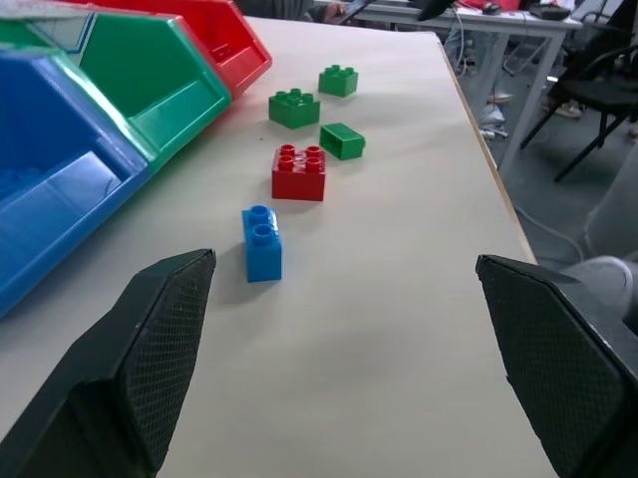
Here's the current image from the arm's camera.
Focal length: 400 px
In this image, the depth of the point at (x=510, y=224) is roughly 9.4 inches.
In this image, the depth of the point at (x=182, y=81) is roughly 10.9 inches.
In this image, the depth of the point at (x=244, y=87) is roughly 12.7 inches.
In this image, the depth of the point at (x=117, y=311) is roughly 2.6 inches.
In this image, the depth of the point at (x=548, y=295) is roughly 2.9 inches.
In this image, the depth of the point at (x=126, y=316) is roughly 2.6 inches.
